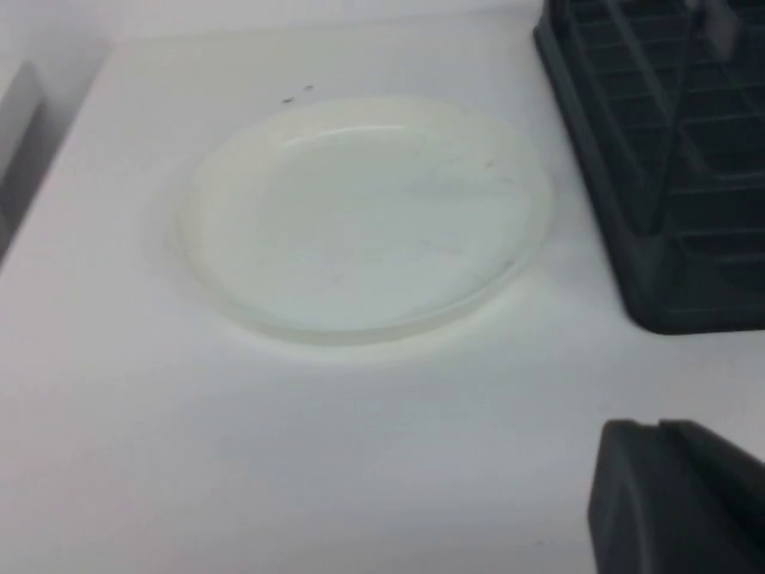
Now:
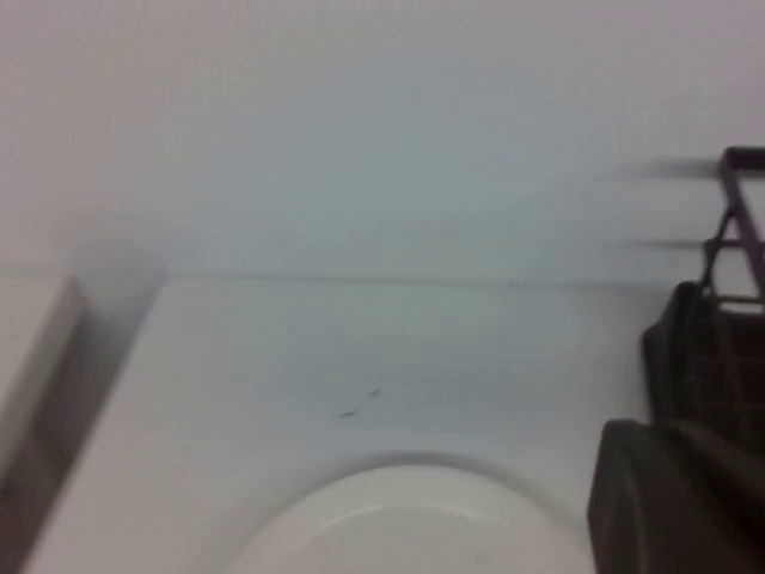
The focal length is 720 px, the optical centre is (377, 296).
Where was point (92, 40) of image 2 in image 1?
out of view
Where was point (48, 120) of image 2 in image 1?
out of view
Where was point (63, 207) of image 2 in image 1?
out of view
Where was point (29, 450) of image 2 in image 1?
out of view
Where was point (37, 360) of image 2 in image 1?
out of view
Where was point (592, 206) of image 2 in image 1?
out of view
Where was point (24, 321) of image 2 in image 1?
out of view
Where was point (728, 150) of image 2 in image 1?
out of view
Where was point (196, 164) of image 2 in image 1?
out of view
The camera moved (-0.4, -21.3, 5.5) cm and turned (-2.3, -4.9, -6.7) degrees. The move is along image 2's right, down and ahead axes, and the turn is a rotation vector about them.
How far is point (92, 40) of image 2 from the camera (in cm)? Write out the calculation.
Match in image 1: out of view, so can't triangulate
Depth ≈ 36.1 cm
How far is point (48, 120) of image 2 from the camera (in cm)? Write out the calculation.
Match in image 1: out of view, so can't triangulate
Depth ≈ 40.0 cm
